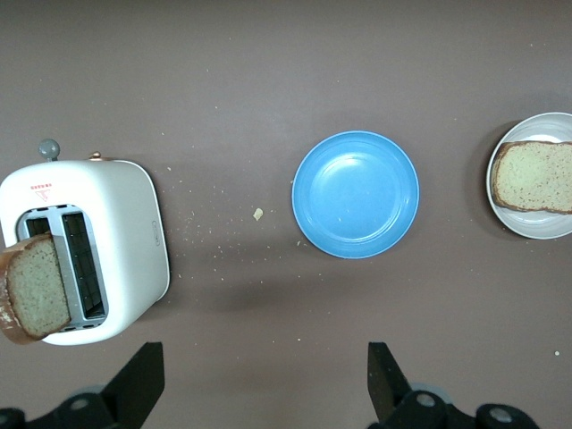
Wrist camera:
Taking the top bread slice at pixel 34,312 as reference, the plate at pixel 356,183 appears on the right side in the photo.
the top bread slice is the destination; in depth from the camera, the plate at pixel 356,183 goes closer
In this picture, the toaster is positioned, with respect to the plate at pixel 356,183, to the left.
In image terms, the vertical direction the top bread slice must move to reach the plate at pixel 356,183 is up.
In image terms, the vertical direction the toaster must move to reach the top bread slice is down.
